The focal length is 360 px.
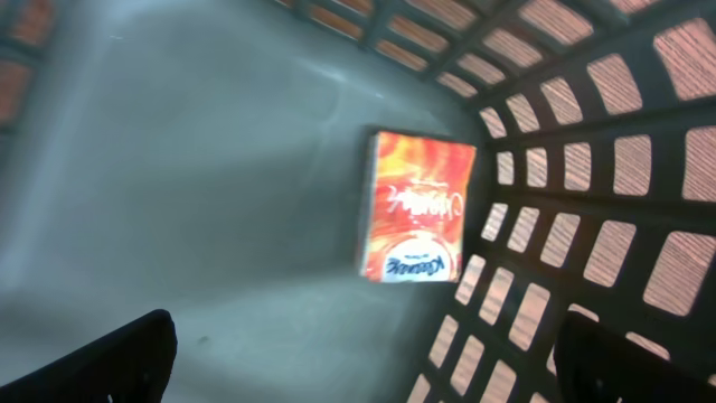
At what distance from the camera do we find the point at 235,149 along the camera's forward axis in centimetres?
19.4

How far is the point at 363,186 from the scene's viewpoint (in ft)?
0.676

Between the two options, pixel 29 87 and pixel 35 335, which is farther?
pixel 35 335

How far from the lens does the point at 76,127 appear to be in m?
0.178

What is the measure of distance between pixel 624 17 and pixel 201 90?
0.185 metres

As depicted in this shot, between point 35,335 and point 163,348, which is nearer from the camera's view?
point 163,348

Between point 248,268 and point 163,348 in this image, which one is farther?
point 248,268

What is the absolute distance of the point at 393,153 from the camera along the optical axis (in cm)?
18.9

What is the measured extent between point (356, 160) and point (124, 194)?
12.2 centimetres

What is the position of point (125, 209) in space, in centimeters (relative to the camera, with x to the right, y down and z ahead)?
(-12.1, 0.4, 18.7)

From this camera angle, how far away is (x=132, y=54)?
18.0 cm

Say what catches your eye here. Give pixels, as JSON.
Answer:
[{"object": "orange-red flat box", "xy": [416, 207]}]

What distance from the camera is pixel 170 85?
0.607 feet

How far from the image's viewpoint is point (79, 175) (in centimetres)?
18.1

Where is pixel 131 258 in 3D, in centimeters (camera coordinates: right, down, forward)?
(-12.0, 2.9, 19.0)

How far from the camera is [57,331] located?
187 mm

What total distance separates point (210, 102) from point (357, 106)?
0.078 metres

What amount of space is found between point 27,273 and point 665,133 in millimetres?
285
